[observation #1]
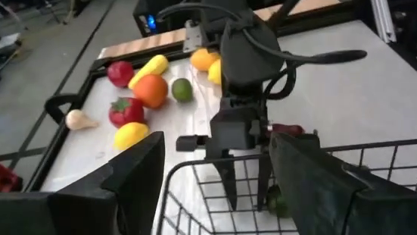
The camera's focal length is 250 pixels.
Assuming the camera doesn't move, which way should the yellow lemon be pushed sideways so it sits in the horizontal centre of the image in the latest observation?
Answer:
right
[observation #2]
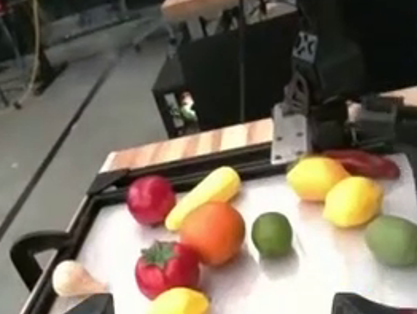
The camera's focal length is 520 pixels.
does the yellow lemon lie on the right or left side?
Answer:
right
